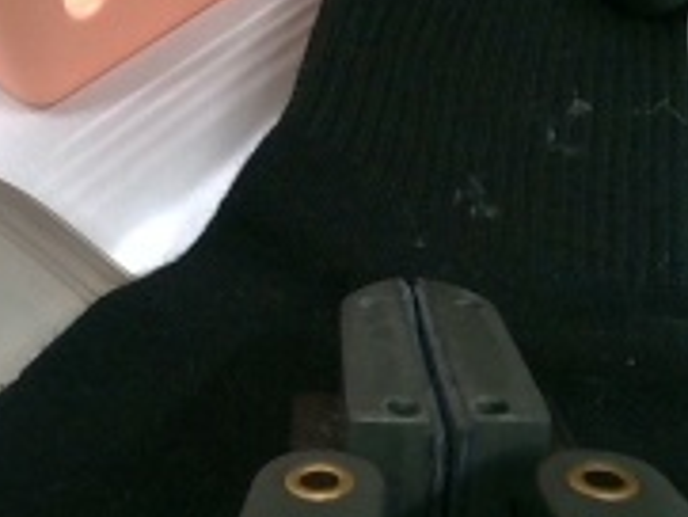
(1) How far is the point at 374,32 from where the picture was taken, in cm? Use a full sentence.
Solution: Relative to the camera, the point at 374,32 sits at a depth of 15.1 cm.
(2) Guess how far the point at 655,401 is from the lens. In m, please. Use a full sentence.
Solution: Seen from the camera, the point at 655,401 lies at a depth of 0.111 m.
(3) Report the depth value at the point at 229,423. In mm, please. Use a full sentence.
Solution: Along the camera's viewing axis, the point at 229,423 is 101 mm out.
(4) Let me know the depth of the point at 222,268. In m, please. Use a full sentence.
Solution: Relative to the camera, the point at 222,268 sits at a depth of 0.115 m.
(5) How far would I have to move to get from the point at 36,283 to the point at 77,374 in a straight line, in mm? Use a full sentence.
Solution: distance from the point at 36,283 to the point at 77,374 is roughly 29 mm
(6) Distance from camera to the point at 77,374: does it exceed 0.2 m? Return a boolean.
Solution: False
